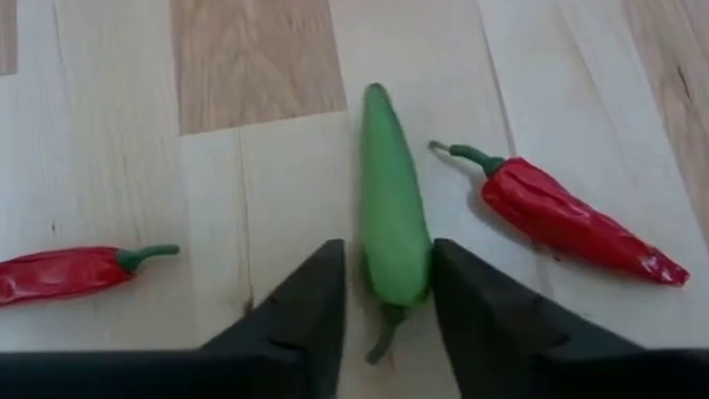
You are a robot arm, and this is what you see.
Q1. What's farther from the viewpoint: the red chilli at (36, 275) or pixel (315, 388)?
A1. The red chilli at (36, 275)

Q2. Does the green chilli at (392, 196) lie beyond 5 centimeters of the camera? True or false?
A2. True

Q3. I'd like the distance from the camera to pixel (574, 134).
A3. 12.2 centimeters

Q4. So which is further, pixel (448, 49) or pixel (587, 230)?
A4. Pixel (448, 49)

Q5. Please tell me the depth of pixel (449, 179) as seen from the camera.
A5. 11.9 centimeters

Q6. How long would a straight line from pixel (448, 49) to the red chilli at (36, 275) be?
A6. 12.0 centimeters

